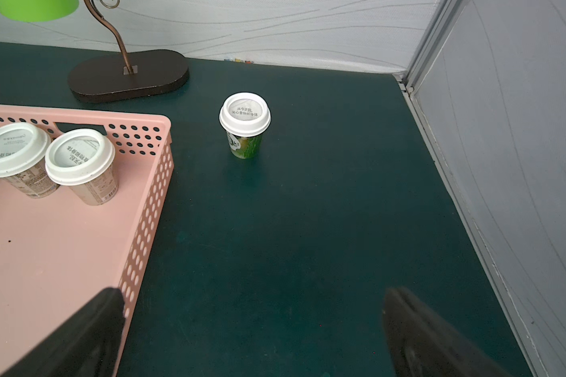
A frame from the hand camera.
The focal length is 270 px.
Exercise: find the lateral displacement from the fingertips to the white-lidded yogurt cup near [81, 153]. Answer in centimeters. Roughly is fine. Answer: 21 centimeters left
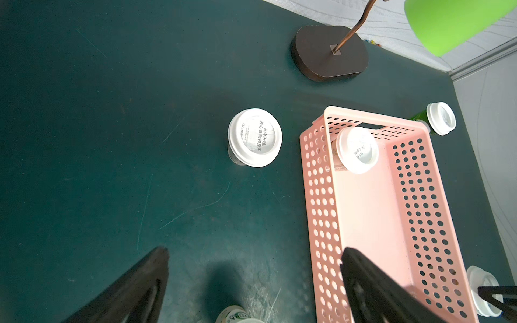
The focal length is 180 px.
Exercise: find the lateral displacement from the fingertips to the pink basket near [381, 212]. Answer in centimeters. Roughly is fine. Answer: 26 centimeters right
